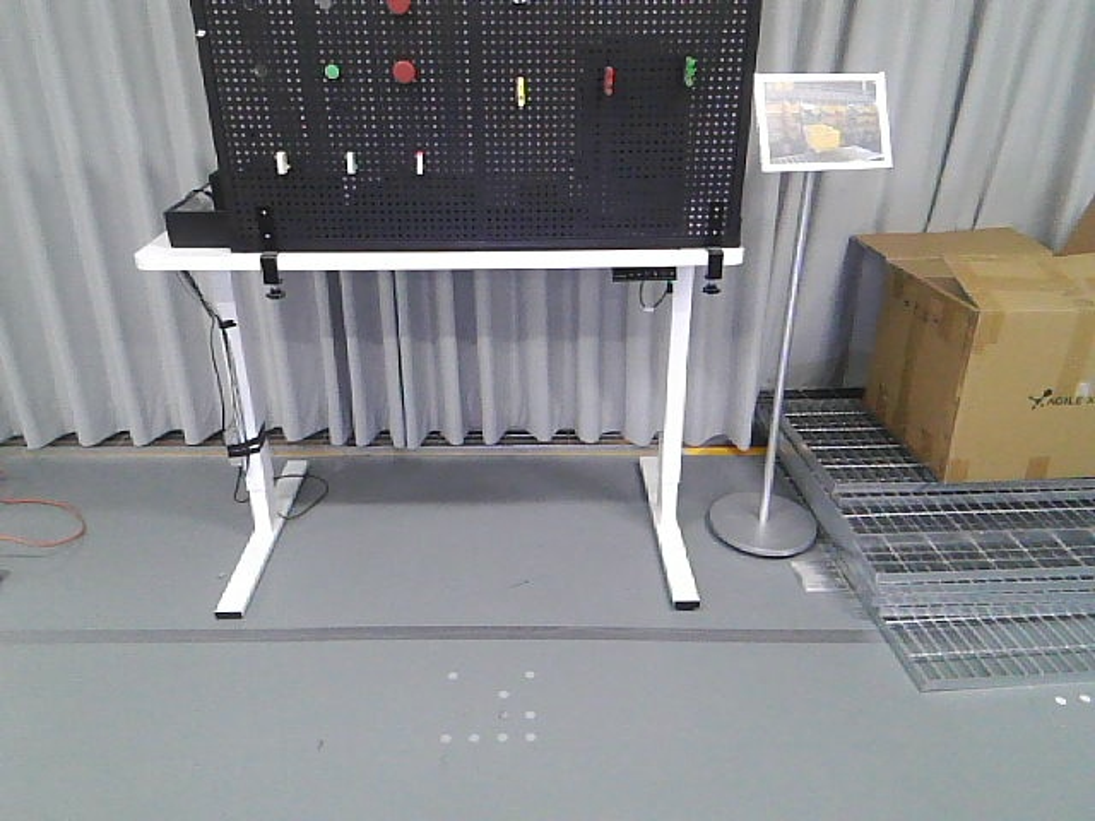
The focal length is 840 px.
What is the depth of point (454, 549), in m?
2.156
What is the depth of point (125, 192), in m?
2.353
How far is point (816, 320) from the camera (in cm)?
262.3
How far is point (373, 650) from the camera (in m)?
1.874
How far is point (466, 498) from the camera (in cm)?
233.4
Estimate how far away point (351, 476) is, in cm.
248.0
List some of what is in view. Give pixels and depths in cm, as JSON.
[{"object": "red round push button", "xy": [404, 72], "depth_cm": 149.3}, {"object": "cardboard box", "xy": [977, 346], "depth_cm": 192.0}, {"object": "black desk cable", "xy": [221, 399], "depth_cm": 265.5}, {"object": "white standing desk", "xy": [266, 476], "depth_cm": 216.3}, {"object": "black perforated pegboard panel", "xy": [360, 124], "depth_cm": 154.7}, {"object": "silver sign stand", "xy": [808, 124], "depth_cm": 179.6}]
